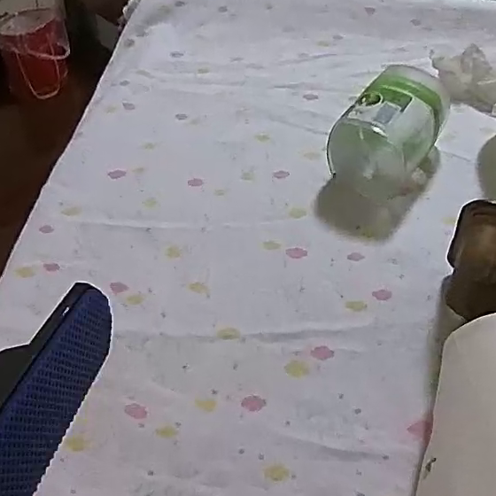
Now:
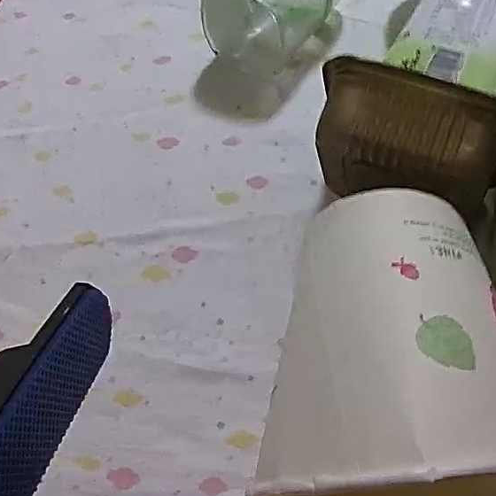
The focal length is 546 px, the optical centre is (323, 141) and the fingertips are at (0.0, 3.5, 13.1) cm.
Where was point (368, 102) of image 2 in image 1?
out of view
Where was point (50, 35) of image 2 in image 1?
[165, 133]
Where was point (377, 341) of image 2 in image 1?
out of view
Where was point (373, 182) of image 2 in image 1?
out of view
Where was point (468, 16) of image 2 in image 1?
out of view
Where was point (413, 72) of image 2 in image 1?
out of view
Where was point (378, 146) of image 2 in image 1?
out of view
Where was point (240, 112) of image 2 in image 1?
[359, 230]
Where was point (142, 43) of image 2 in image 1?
[259, 155]
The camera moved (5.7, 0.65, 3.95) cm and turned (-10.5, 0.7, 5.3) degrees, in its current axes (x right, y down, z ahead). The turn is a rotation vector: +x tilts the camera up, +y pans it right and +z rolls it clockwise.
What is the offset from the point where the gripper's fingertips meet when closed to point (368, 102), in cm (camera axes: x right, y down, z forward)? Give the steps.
Match in image 1: out of view, so can't triangulate
Depth by eye ≈ 17.1 cm
Right of the camera = (x − centre x) × depth / focal length = (368 − 323) × 17.1 / 546 = 1.4 cm
Down from the camera = (y − centre y) × depth / focal length = (102 − 141) × 17.1 / 546 = -1.2 cm
From the fingertips = (right, down, depth) − fingertips = (1.4, -1.2, 17.1) − (0.0, 3.5, 13.1) = (1.4, -4.7, 4.0) cm
Between the fingers? no
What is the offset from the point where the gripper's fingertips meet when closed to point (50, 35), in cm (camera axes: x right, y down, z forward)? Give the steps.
Match in image 1: (165, 133)
Lens distortion: too large to triangulate
Depth by eye ≈ 30.2 cm
Right of the camera ≈ -16.8 cm
Down from the camera ≈ -6.5 cm
From the fingertips = (right, down, depth) − fingertips = (-16.8, -6.5, 30.2) − (0.0, 3.5, 13.1) = (-16.8, -10.0, 17.1) cm
Between the fingers? no
